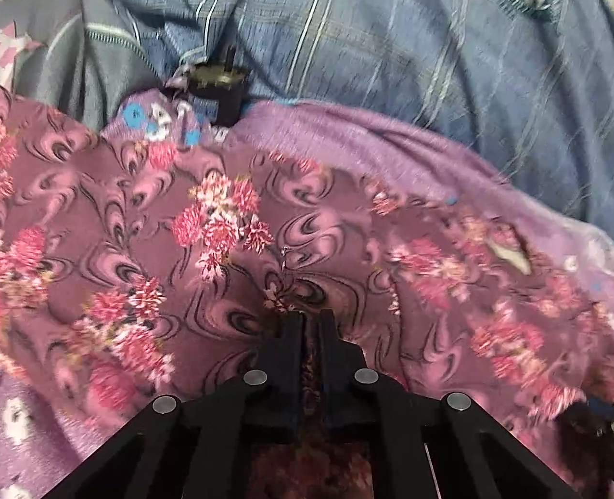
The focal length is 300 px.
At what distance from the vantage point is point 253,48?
27.9 centimetres

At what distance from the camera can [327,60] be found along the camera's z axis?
0.947ft

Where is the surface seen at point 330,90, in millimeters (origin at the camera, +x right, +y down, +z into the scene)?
(27, -184, 310)

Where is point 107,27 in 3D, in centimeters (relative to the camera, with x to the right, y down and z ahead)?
(-23.4, -25.5, 21.2)

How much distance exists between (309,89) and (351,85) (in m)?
0.050

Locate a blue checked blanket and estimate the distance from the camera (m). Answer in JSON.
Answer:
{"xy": [402, 19], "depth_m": 0.257}

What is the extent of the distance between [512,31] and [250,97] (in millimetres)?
363

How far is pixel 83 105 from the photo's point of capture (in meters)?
0.197

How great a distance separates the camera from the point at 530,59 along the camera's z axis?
0.833 feet

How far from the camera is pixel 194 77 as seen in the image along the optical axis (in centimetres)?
26.5

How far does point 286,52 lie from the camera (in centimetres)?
28.3

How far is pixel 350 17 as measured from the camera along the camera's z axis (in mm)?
259

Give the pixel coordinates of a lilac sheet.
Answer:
[353, 145]

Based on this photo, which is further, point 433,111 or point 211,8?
point 433,111

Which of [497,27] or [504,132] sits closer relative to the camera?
[497,27]

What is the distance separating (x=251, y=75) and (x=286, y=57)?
0.046 meters

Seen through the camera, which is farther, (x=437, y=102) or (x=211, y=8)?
(x=437, y=102)

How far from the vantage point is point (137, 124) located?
0.230 metres

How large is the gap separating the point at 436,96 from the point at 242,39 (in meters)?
0.242
